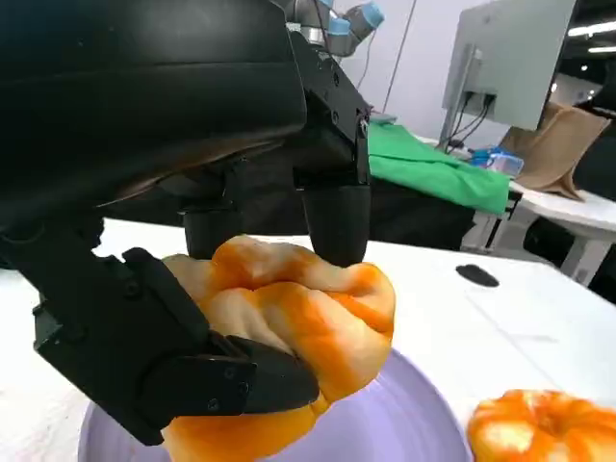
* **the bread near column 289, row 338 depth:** 109mm
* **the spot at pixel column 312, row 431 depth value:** 223mm
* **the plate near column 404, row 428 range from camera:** 235mm
